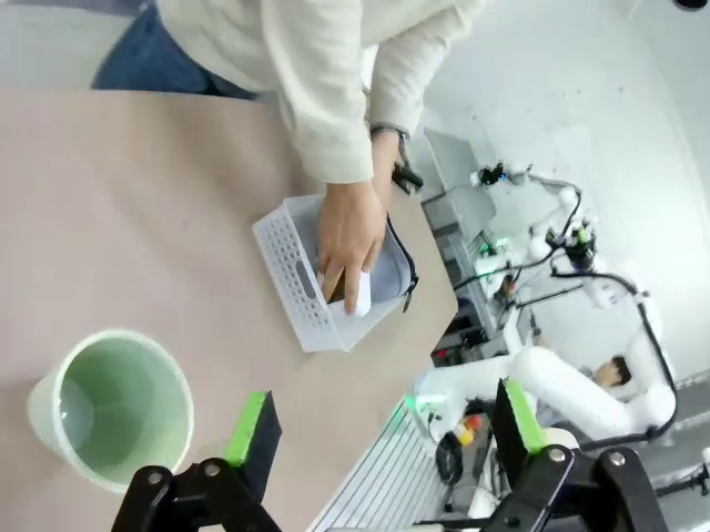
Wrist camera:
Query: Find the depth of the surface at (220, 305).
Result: Approx. 45.6 centimetres
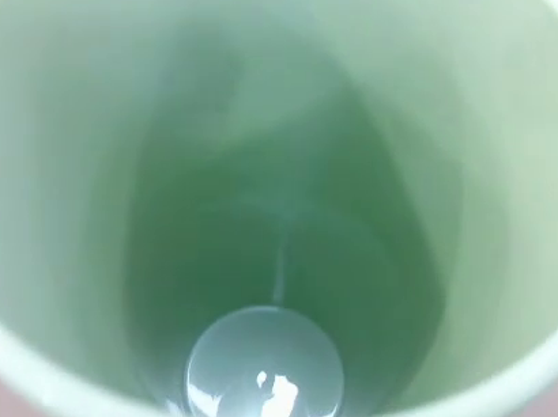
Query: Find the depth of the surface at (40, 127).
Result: Approx. 7.6 centimetres
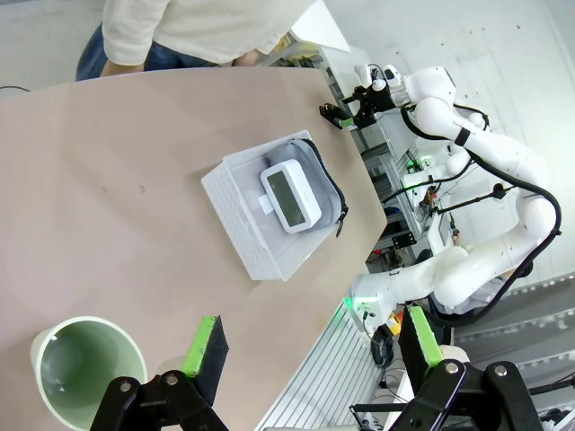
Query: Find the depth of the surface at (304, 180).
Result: Approx. 62.4 centimetres
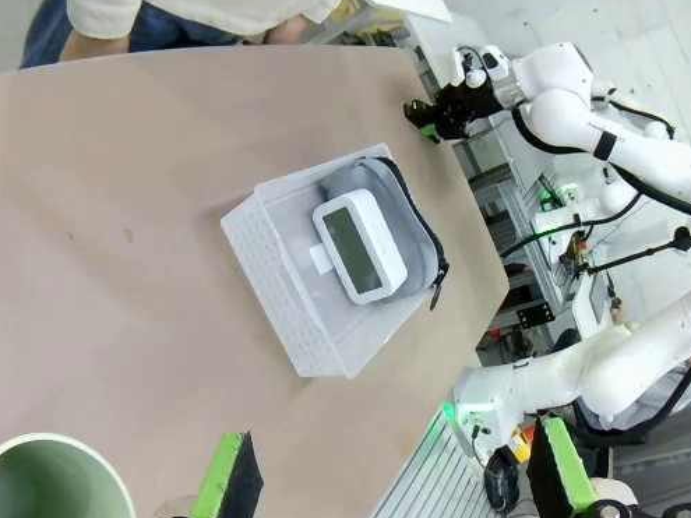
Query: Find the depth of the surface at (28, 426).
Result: Approx. 31.2 centimetres
